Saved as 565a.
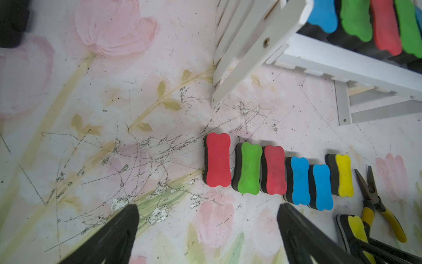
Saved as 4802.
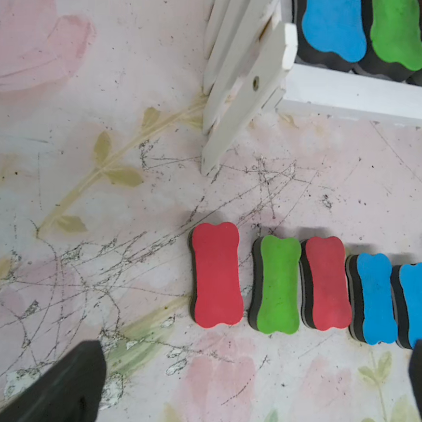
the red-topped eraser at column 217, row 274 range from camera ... 25 centimeters
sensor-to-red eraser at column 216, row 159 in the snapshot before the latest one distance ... 21 centimeters
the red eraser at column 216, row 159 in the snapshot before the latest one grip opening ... 4 centimeters
